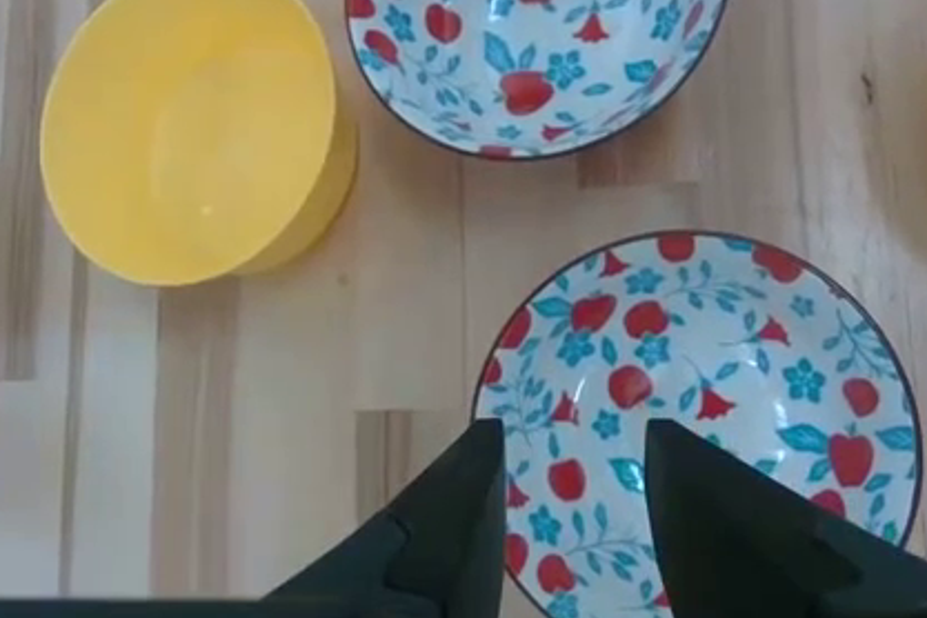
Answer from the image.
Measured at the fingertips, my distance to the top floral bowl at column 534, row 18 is 0.206 metres.
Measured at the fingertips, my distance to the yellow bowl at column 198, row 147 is 0.253 metres.
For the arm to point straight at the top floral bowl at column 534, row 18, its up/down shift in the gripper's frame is 0.067 metres up.
